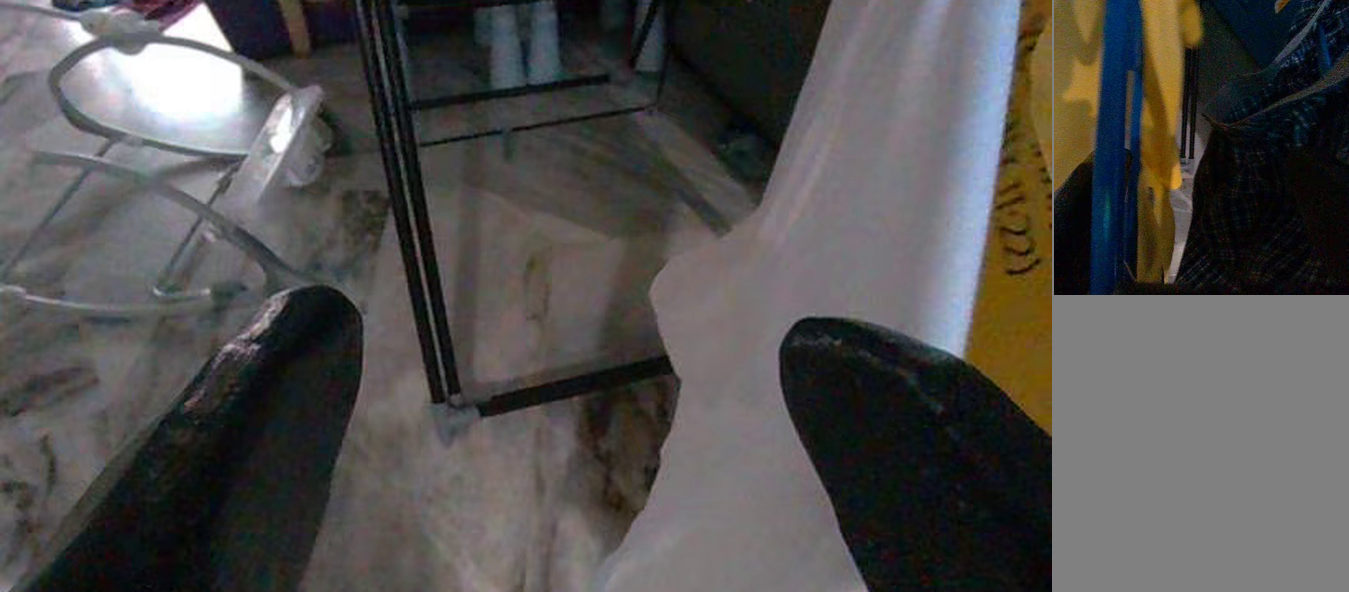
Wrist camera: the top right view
the depth at the spot at (x=1330, y=219)? Answer in a sentence.
The camera sees the spot at (x=1330, y=219) at a depth of 7.6 centimetres.
Depth estimate for the spot at (x=1104, y=53), please. Tell me briefly.
The depth at the spot at (x=1104, y=53) is 6.3 centimetres.
Give me the depth of the spot at (x=1083, y=165). Answer in a sentence.
Seen from the camera, the spot at (x=1083, y=165) lies at a depth of 7.4 centimetres.
distance from camera to the spot at (x=1081, y=175)? Answer in a sentence.
From where the picture was taken, the spot at (x=1081, y=175) is about 7.0 centimetres away.
need distance the spot at (x=1083, y=165) to the spot at (x=1102, y=71)
Answer in a sentence.
The vector from the spot at (x=1083, y=165) to the spot at (x=1102, y=71) has a length of 2.9 centimetres.
how about the spot at (x=1097, y=244), is it farther than 9.1 centimetres from the camera
Answer yes or no.
no
